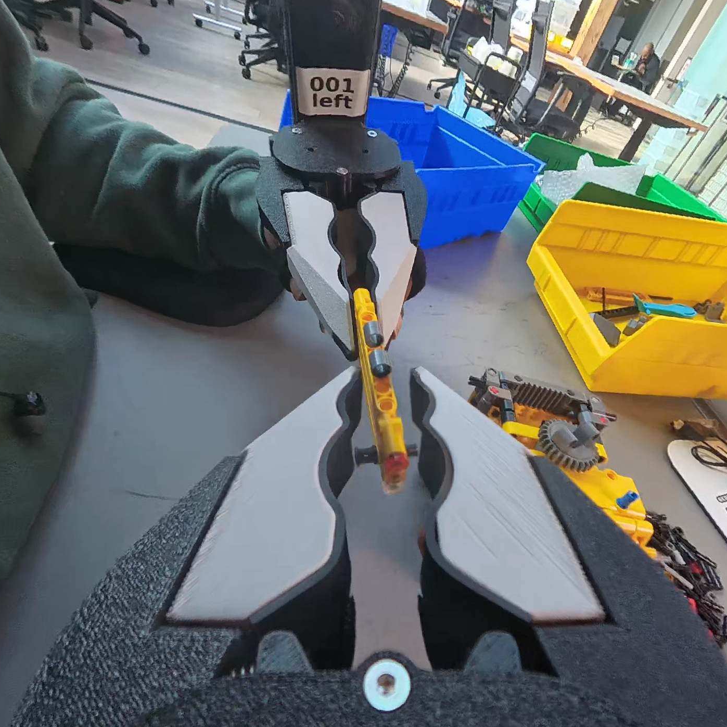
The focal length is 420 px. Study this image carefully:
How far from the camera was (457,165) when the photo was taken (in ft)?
2.27

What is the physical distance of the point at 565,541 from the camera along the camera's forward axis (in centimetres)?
6.9

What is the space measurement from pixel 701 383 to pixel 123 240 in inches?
21.16

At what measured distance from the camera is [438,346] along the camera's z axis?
1.321ft

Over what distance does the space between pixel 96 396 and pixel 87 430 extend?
27 mm

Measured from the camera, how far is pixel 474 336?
0.43 meters

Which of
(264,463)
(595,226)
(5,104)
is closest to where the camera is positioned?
(264,463)

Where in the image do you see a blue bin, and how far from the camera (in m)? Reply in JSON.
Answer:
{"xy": [465, 174], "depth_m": 0.488}

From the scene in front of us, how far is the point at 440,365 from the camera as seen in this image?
38.1cm

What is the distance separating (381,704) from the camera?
0.05 metres

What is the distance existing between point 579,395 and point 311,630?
21.2 centimetres

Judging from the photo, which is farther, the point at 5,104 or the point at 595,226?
the point at 595,226

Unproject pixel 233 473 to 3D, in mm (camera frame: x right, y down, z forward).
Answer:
(-27, 24, 90)

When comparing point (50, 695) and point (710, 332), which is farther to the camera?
point (710, 332)

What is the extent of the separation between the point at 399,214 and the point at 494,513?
0.624ft

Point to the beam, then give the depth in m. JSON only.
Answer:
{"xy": [381, 400], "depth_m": 0.148}

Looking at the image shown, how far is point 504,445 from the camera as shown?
0.10 meters

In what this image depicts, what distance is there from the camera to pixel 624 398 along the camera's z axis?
40.8 centimetres

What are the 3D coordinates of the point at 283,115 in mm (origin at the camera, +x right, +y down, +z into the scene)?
(-90, -287, 542)
